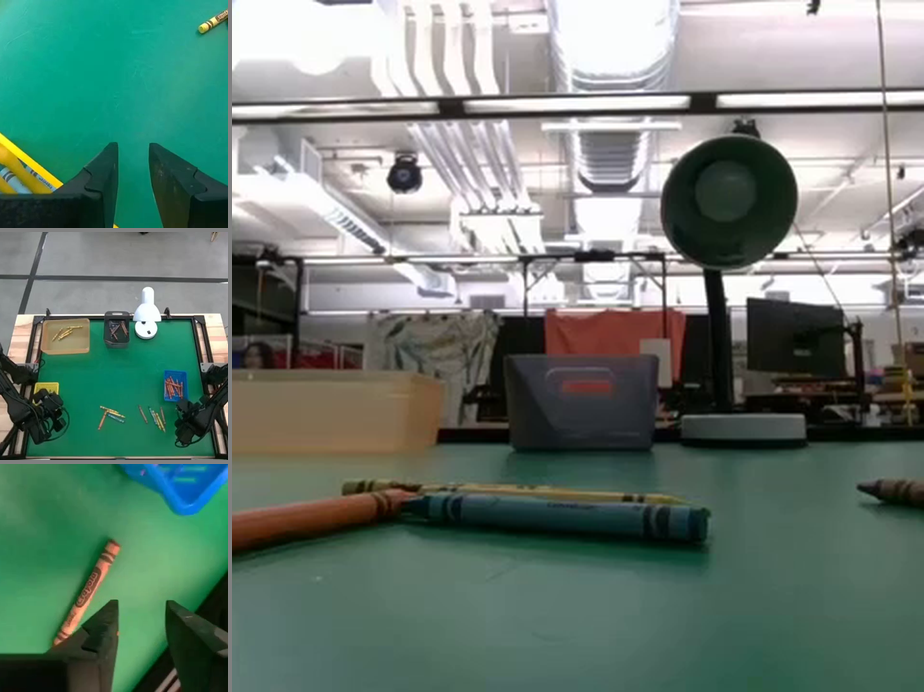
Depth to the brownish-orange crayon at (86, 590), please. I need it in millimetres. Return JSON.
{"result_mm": 137}
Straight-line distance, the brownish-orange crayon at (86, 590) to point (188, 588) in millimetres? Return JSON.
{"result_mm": 85}
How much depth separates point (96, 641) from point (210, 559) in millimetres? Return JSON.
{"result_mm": 99}
